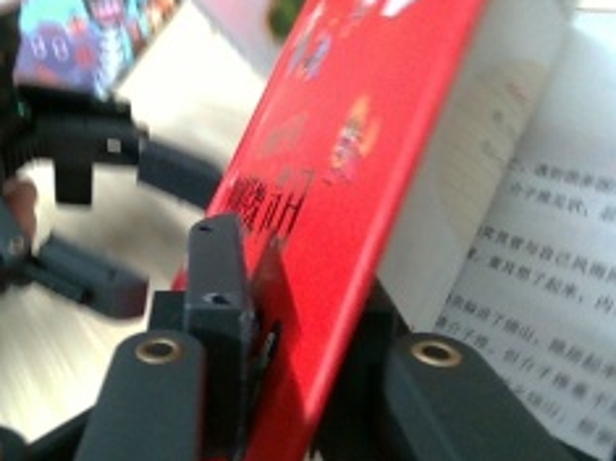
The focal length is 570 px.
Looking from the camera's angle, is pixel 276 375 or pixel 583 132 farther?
pixel 583 132

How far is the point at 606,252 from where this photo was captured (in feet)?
0.584

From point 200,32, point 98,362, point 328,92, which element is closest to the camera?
point 328,92

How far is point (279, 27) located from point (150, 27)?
0.169 metres

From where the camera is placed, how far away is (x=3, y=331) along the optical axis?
328 mm

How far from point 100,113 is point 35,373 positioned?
15.1 cm

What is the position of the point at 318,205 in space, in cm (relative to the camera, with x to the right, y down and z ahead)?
(0.1, -0.4, 9.2)

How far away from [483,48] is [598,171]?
7.2cm

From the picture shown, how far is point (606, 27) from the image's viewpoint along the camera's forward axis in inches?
8.23

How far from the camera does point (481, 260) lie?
0.642 ft

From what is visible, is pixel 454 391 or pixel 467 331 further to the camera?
pixel 467 331

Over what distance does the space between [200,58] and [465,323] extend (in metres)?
0.237

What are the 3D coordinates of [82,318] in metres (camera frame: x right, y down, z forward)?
(-0.122, 0.048, 0.293)

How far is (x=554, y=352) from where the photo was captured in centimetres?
17.3

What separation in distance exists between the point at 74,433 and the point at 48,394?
25.2 centimetres

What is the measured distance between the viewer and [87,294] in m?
0.189

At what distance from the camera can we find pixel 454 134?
135 mm

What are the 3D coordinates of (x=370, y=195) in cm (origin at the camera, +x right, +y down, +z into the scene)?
(0.8, -0.5, 7.9)

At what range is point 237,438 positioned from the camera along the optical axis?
3.09 inches

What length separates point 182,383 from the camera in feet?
0.197

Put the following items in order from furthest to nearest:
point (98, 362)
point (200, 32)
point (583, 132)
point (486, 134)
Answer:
point (200, 32)
point (98, 362)
point (583, 132)
point (486, 134)

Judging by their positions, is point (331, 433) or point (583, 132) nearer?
point (331, 433)
